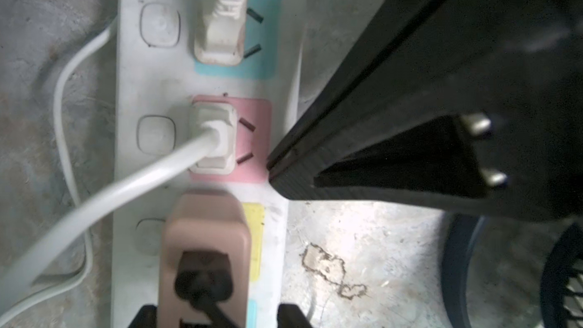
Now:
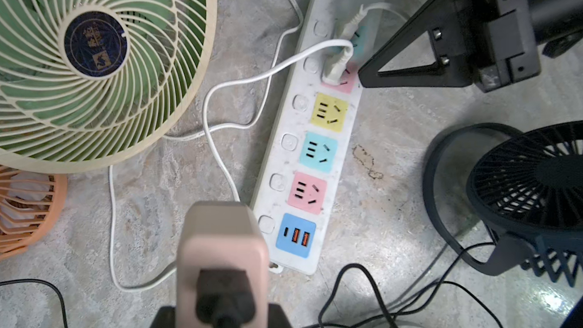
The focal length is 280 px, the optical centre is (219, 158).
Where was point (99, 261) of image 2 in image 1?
out of view
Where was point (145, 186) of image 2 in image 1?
out of view
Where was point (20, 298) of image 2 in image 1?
out of view
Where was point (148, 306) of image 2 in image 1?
out of view
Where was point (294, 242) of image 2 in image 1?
out of view
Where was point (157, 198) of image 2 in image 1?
out of view
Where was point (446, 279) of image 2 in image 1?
out of view
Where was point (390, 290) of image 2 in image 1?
out of view
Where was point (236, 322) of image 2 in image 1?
on the gripper
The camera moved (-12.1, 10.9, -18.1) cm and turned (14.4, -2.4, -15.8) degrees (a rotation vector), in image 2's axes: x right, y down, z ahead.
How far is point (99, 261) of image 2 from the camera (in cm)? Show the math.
In image 1: out of view, so can't triangulate
Depth ≈ 30.1 cm
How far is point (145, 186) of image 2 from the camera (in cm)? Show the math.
In image 1: out of view, so can't triangulate
Depth ≈ 31.1 cm
